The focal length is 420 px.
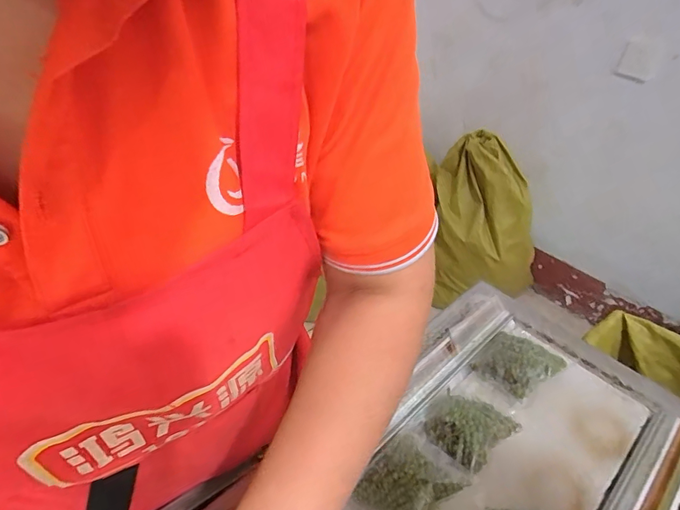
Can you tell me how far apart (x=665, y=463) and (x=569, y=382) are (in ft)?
0.350

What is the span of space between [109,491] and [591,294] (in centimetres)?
165.3

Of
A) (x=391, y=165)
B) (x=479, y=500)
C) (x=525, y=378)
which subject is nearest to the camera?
(x=391, y=165)

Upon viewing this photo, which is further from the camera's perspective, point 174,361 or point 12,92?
point 174,361

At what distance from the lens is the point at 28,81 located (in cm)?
15.5

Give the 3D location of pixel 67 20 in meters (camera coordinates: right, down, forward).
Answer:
(-0.083, -0.072, 0.130)

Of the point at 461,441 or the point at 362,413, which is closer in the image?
the point at 362,413

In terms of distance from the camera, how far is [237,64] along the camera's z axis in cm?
17.1

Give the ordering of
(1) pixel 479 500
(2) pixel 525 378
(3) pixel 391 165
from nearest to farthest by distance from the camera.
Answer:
(3) pixel 391 165
(1) pixel 479 500
(2) pixel 525 378

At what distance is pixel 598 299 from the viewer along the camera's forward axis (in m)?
1.520

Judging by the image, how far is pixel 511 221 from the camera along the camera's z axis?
1.328 meters

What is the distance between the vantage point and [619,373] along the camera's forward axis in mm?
498

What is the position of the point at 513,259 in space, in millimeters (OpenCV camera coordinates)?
(581, 17, 1357)

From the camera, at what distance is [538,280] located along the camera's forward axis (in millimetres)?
1691

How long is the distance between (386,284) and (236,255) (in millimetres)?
109

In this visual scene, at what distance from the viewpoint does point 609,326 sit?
0.689 meters

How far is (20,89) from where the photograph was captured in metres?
0.155

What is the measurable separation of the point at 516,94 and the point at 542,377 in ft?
4.762

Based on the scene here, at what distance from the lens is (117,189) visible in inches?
6.76

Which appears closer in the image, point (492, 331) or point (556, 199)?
point (492, 331)

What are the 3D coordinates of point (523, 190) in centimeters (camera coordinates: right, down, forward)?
(57.6, -20.1, 127.7)

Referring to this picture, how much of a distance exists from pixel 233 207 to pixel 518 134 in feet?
5.581

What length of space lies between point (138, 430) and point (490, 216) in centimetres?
126.9
